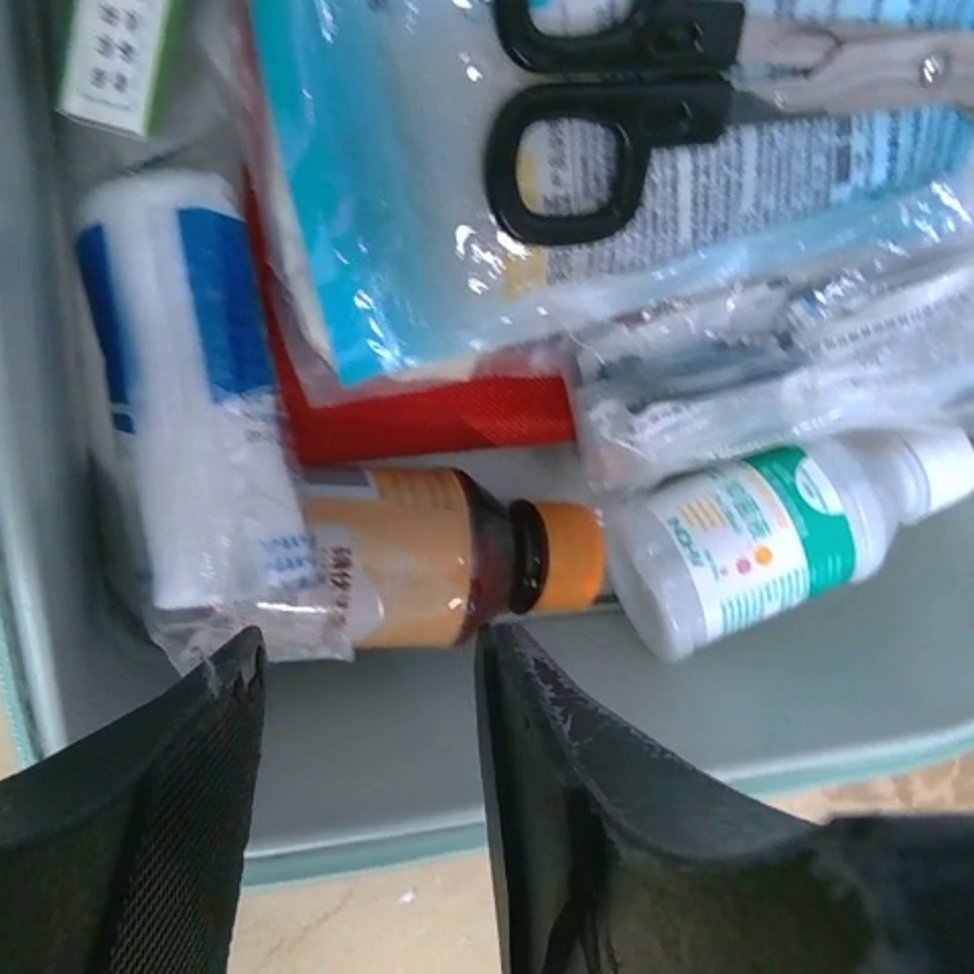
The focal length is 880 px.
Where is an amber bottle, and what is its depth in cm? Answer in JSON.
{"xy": [421, 579], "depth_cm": 19.7}
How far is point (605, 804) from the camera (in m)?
0.077
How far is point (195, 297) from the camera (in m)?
0.164
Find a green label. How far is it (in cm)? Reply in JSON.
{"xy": [778, 544], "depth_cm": 22.2}
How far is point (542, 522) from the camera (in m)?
0.219
